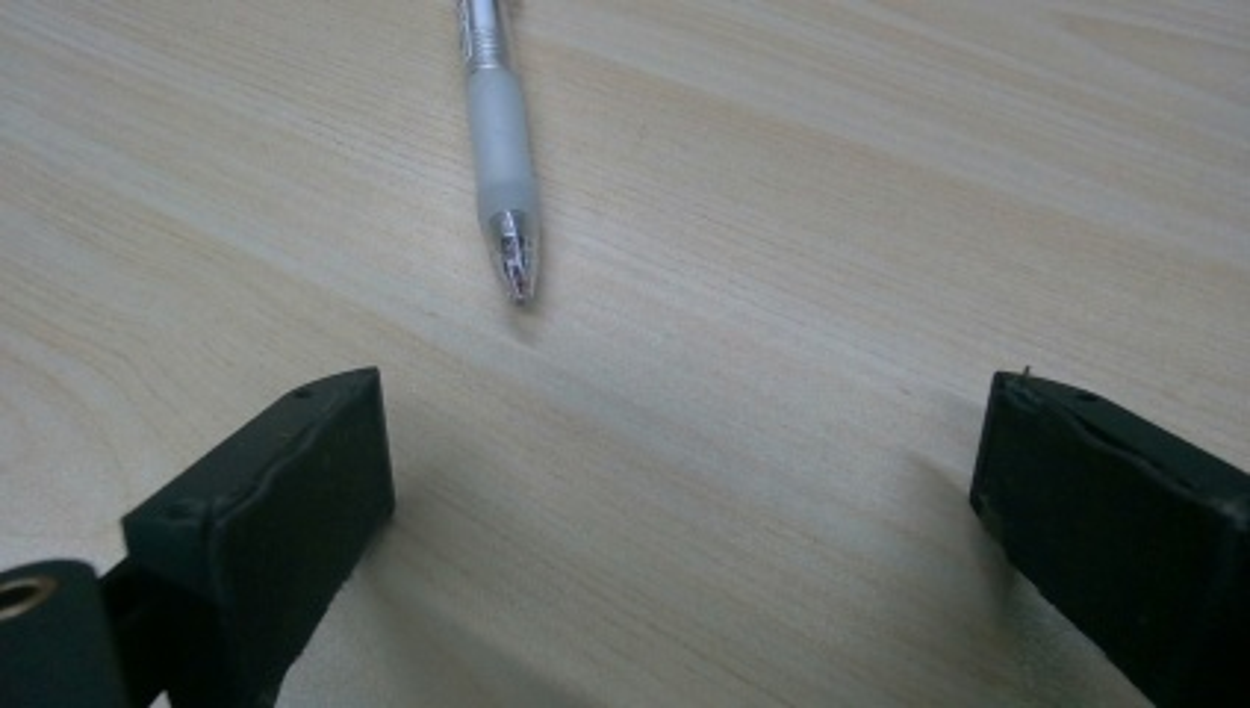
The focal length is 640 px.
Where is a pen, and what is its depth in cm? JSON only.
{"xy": [496, 101], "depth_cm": 13.0}
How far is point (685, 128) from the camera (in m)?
0.139
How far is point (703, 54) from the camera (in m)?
0.151
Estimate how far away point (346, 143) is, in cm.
13.7
